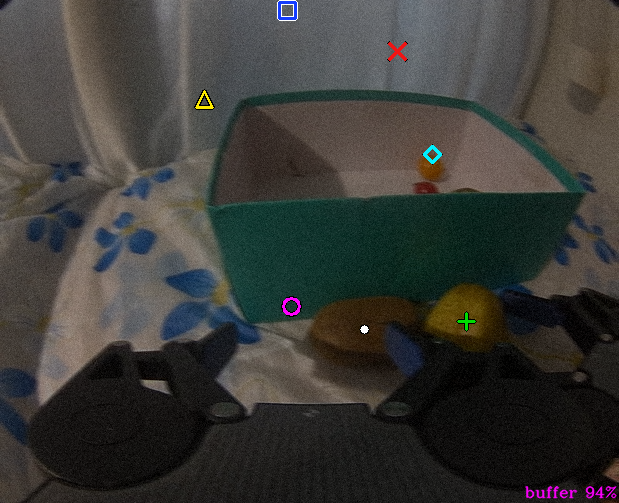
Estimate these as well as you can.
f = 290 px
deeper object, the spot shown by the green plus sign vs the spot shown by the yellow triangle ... the spot shown by the yellow triangle
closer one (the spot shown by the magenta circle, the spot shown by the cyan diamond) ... the spot shown by the magenta circle
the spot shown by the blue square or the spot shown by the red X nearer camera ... the spot shown by the blue square
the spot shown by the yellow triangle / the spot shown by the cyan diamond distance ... 30.8 cm
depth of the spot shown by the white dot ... 16.9 cm
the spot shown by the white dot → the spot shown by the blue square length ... 37.9 cm
